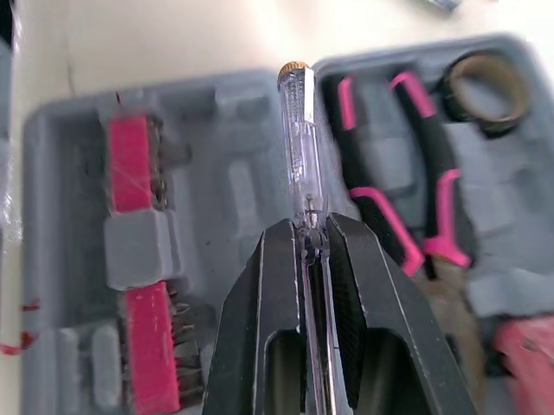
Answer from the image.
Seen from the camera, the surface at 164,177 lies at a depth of 0.15 m.
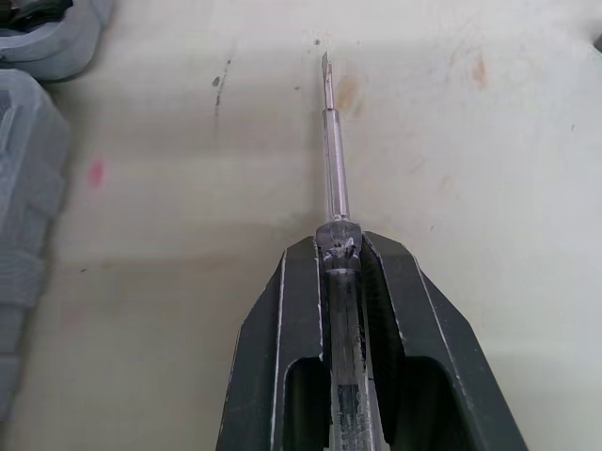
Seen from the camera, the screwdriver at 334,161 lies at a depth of 0.11 m.
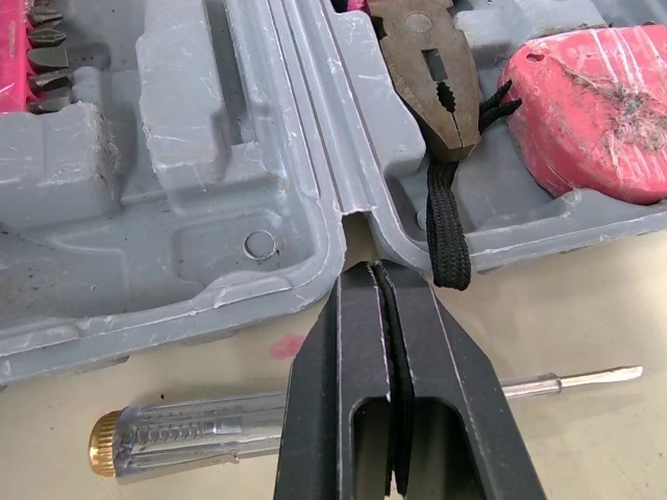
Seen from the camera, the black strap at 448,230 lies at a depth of 0.09 m.
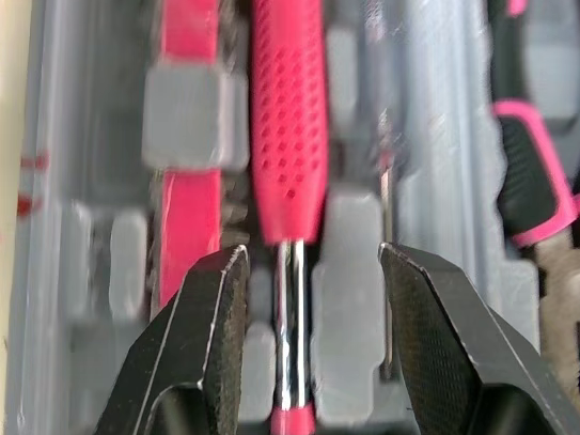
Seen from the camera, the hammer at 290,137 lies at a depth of 0.12 m.
